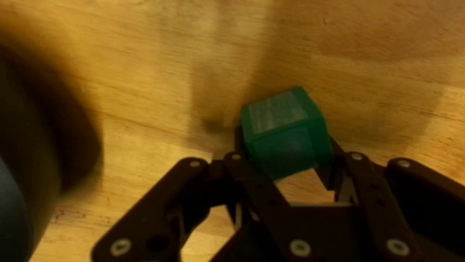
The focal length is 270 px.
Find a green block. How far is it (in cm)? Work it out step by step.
Position in the image: (286, 137)
Edge pixels: (245, 145), (325, 121)
Apparent size = √((325 − 245)² + (145 − 121)²) = 84 px
True size ≈ 3.9 cm
Distance = focal length × true size ÷ apparent size = 270 × 3.9 ÷ 84 = 12.5 cm
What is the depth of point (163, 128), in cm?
16.7
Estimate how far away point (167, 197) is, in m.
0.10
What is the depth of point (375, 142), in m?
0.16
